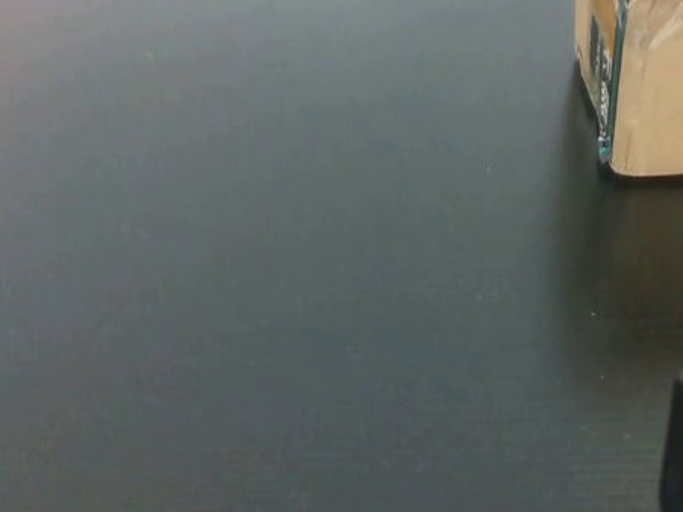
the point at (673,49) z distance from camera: 11.9 inches.
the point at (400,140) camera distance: 14.8 inches.
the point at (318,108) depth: 15.7 inches.
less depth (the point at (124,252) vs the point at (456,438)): The point at (456,438).
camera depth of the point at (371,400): 10.8 inches.
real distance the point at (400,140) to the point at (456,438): 6.0 inches.
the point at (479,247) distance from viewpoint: 12.6 inches.
